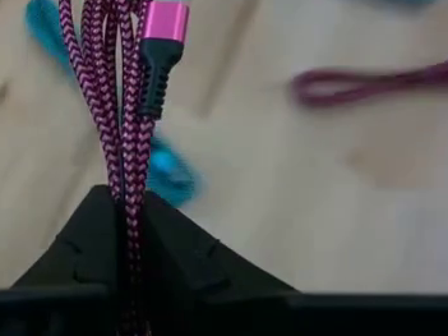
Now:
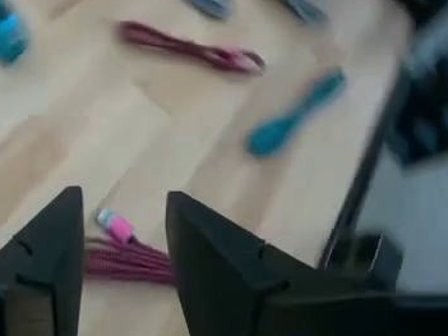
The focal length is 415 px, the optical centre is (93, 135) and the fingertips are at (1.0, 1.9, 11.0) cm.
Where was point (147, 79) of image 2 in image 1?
[358, 147]
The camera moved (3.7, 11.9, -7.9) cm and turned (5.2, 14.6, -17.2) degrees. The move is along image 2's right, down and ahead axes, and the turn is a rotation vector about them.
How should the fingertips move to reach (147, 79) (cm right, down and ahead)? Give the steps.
Match in image 1: (358, 147)
Lens distortion: small
Corrected for the turn = (358, 147) rotated by (-5.2, -14.6, 17.2) degrees = (213, 237)
Disparity in y = 237 - 79 = 158 px
Pixels from centre = 237 - 135 = 102 px
Depth = (focal length * move down - pixels from centre * move ahead) / disparity = (415 * 11.9 - 102 * (-7.9)) / 158 = (4938.5 - (-805.8)) / 158 = 5744.3 / 158 = 36.4 cm
Right of the camera = (x - centre x) * depth / focal length = (147 - 93) * 36.4 / 415 = 4.7 cm
Down from the camera = (y - centre y) * depth / focal length = (79 - 135) * 36.4 / 415 = -4.9 cm
Offset = (right, down, depth) - fingertips = (4.7, -4.9, 36.4) - (1.0, 1.9, 11.0) = (3.7, -6.8, 25.4) cm
Would closing now pinch that exact spot? no
